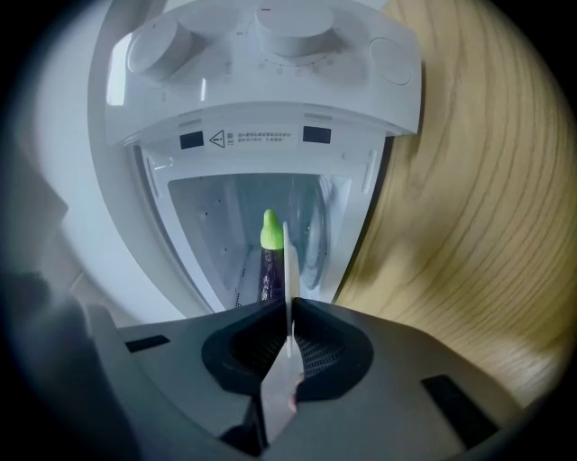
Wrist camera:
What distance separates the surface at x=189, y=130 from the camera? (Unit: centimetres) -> 8.1 centimetres
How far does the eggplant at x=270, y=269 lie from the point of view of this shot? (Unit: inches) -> 4.9 inches
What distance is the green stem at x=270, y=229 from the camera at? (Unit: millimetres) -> 133 millimetres
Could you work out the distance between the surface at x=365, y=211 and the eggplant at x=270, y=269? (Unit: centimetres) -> 12.2 centimetres
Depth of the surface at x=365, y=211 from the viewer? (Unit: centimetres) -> 14.4 centimetres
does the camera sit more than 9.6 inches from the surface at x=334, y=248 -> no
